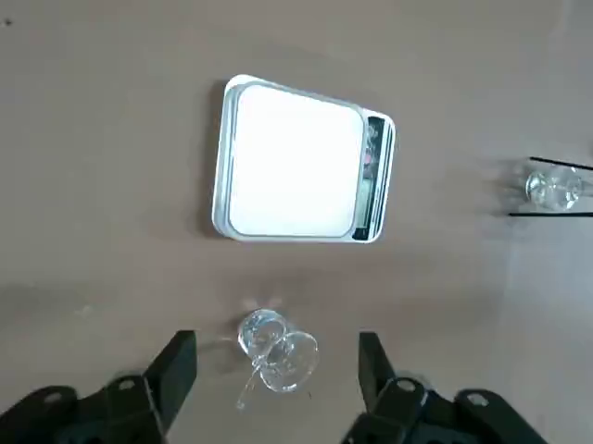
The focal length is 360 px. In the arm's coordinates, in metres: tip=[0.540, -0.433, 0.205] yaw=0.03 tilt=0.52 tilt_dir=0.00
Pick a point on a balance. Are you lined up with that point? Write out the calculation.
Balance: pixel (296, 162)
Going straight down, the gripper lands at: (181, 254)
Offset right in the image ~ 0.105 m
Offset up in the image ~ 0.085 m
Image right, in the arm's axes = (cos(yaw), sin(yaw)) = (cos(0.03), sin(0.03)) = (1.000, 0.030)
Image up, in the arm's axes = (-sin(yaw), cos(yaw)) = (-0.030, 1.000)
Move = offset right * image right + offset up * image up = 0.105 * (1.000, 0.030) + 0.085 * (-0.030, 1.000) = (0.102, 0.088) m
Goal = tip + move = (0.540, -0.433) + (0.102, 0.088) = (0.642, -0.345) m
Distance to move = sqrt(0.102**2 + 0.088**2) = 0.135 m
Lined up (within 0.02 m)? 0.135 >= 0.02, so no
